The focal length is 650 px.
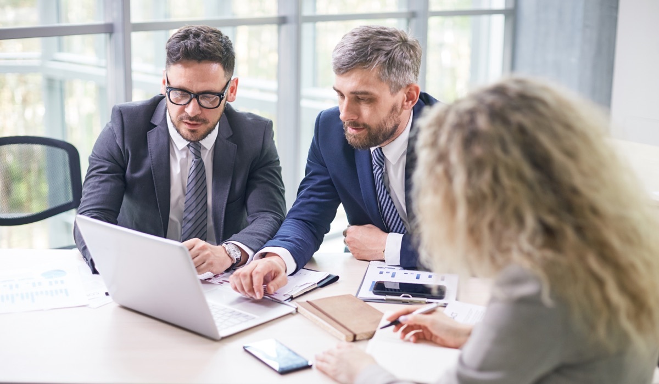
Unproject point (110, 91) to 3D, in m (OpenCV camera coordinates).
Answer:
(-1.09, -0.50, 3.24)

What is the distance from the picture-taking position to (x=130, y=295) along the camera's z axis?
165cm

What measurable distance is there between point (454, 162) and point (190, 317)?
2.61ft

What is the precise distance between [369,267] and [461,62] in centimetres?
391

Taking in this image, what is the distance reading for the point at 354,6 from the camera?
4320 mm

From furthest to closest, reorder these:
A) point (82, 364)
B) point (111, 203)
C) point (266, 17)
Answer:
point (266, 17)
point (111, 203)
point (82, 364)

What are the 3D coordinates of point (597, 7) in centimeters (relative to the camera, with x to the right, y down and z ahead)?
(214, -147, 519)

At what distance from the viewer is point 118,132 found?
228cm

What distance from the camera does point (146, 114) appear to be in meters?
2.35

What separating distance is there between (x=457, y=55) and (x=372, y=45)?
3.53 metres

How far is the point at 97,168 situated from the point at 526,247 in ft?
5.47

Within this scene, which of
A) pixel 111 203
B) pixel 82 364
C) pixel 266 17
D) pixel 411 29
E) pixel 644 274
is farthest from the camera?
pixel 411 29

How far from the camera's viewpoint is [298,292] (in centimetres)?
181

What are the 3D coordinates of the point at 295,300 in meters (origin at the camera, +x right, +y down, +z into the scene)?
(-0.09, 0.29, 1.77)

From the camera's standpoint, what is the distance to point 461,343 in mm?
1471

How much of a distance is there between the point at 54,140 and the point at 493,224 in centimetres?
201

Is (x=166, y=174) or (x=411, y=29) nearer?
(x=166, y=174)

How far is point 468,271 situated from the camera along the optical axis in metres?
1.17

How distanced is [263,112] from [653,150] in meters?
2.23

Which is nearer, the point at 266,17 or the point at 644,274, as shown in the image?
the point at 644,274

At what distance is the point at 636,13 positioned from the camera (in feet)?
15.9

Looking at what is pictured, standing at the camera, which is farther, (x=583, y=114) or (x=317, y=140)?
(x=317, y=140)

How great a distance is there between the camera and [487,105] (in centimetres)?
106
